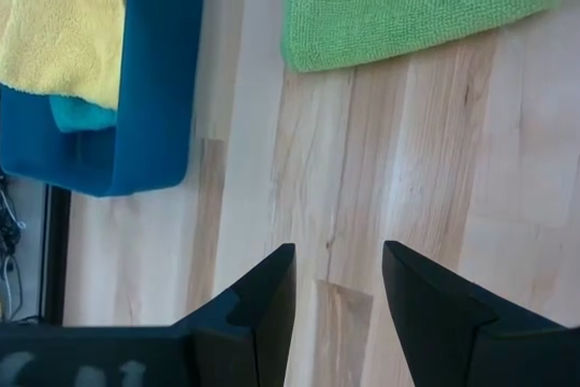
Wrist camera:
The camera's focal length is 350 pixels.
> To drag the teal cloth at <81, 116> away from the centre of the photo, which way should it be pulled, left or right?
left
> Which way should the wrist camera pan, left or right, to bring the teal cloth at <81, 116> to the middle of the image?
left
